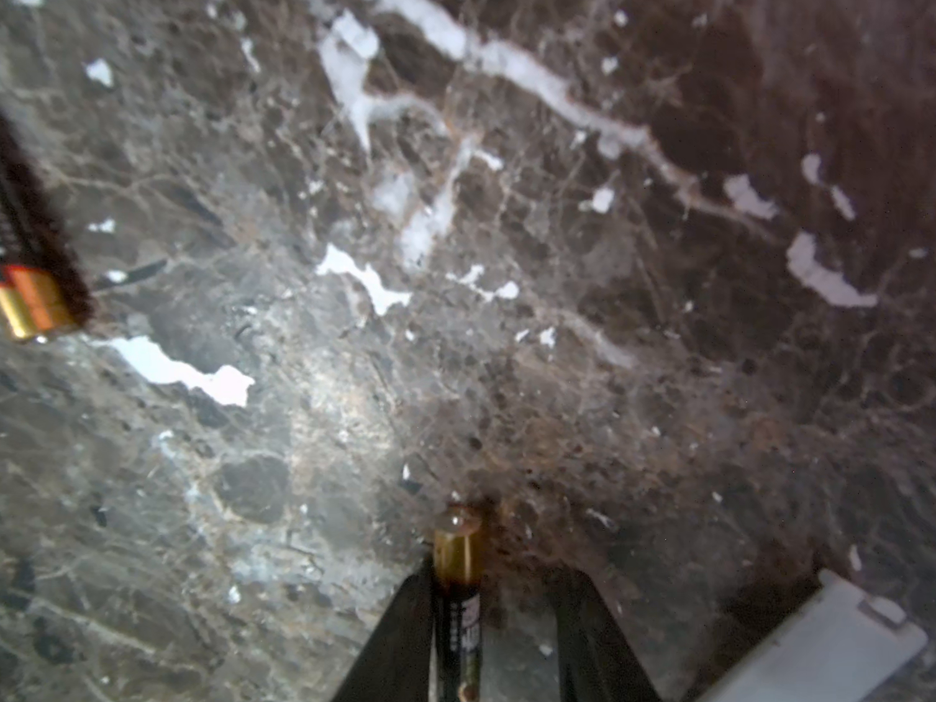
Query: Tell me how far the end effector's fingertips are from the battery seen at x=458, y=525. Reply in plain English.
Result: Around 0.7 in, I'd say.
